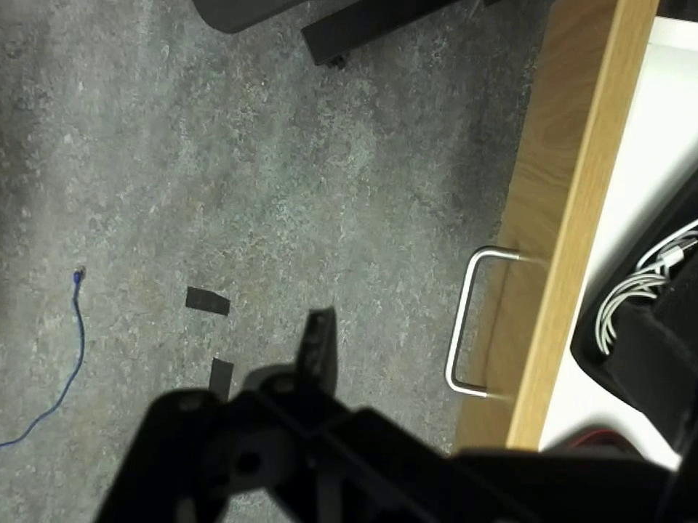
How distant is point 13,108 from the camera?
47.05 inches

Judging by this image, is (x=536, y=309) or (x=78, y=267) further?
(x=78, y=267)

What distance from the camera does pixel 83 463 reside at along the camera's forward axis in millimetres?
1393

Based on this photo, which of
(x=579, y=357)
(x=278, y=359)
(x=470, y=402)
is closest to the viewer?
(x=579, y=357)

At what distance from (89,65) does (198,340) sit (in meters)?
0.640

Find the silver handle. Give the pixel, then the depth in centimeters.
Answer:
(459, 322), 36.4 centimeters

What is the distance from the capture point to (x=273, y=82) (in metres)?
1.113

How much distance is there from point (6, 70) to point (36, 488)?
1037 millimetres

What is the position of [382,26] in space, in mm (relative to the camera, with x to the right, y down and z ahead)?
(63, -441, 1001)

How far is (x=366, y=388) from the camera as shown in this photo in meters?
1.245

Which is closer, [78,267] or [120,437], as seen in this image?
[78,267]

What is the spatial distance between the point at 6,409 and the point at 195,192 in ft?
2.519

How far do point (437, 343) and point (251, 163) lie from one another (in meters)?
0.573

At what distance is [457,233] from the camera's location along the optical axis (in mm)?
1135

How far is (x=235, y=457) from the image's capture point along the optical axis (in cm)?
11.3

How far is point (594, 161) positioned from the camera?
26.4 cm

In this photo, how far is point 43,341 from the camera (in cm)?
132.3

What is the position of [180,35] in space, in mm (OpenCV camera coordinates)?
(-344, -464, 1115)
